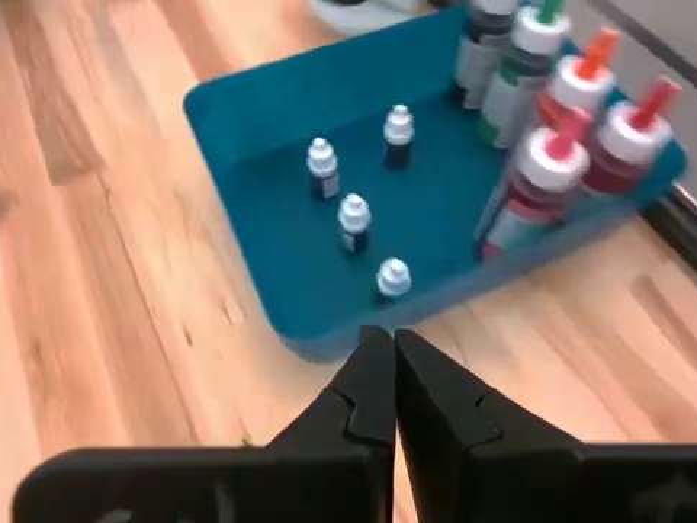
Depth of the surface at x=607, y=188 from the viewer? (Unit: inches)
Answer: Roughly 10.2 in from the viewpoint.
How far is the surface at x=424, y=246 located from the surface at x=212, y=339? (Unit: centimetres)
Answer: I get 14.8 cm.
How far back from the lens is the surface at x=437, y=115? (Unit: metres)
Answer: That's 0.370 m.
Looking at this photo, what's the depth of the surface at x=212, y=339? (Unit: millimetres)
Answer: Around 285 mm.
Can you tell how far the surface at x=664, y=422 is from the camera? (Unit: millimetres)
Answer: Looks like 262 mm.
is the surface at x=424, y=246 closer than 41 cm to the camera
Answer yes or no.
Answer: yes
